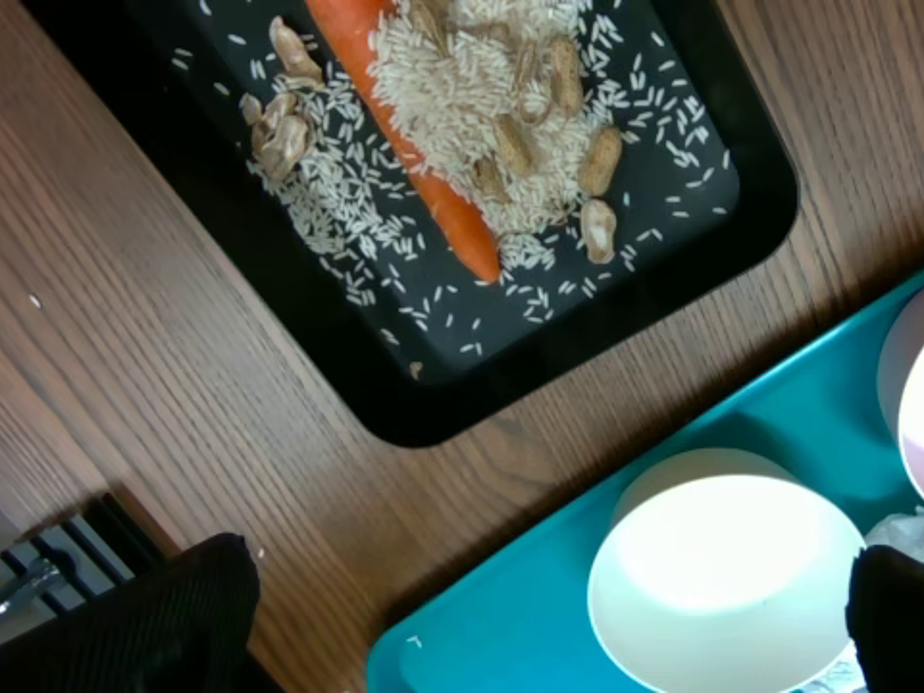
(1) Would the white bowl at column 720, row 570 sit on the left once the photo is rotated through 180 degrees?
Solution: yes
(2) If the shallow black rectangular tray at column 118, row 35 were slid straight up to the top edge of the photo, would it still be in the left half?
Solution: yes
